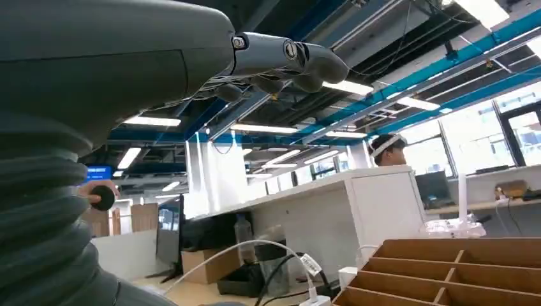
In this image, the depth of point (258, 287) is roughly 706 millimeters.
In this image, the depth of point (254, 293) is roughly 704 millimeters.
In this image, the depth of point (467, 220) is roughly 455 millimeters.
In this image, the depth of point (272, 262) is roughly 672 millimeters.
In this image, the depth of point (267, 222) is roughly 935 millimeters.
